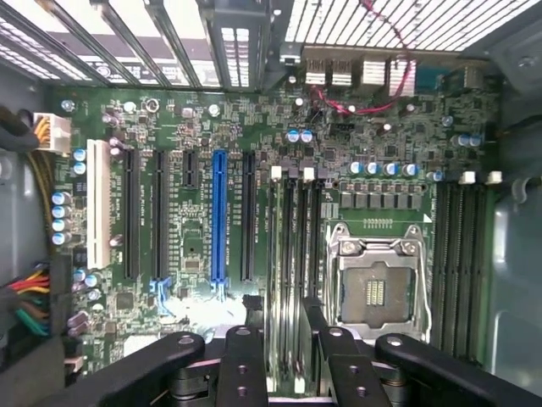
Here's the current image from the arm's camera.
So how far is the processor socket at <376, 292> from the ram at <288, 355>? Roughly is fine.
8 centimeters.
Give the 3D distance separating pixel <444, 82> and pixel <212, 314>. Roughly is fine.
24 centimeters.
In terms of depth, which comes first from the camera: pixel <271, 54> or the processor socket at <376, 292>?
Pixel <271, 54>.
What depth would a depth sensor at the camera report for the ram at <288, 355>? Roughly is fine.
24 centimeters.
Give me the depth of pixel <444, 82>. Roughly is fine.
24 centimeters.
